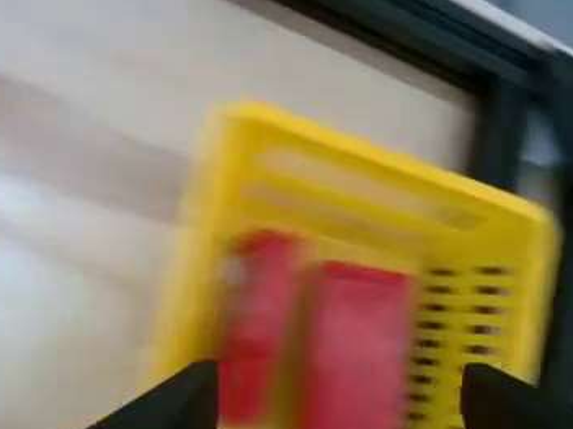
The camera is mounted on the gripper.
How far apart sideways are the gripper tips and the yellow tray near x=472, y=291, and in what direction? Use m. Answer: 0.054 meters right
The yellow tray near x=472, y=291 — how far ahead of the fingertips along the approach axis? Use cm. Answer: ~8.5 centimeters
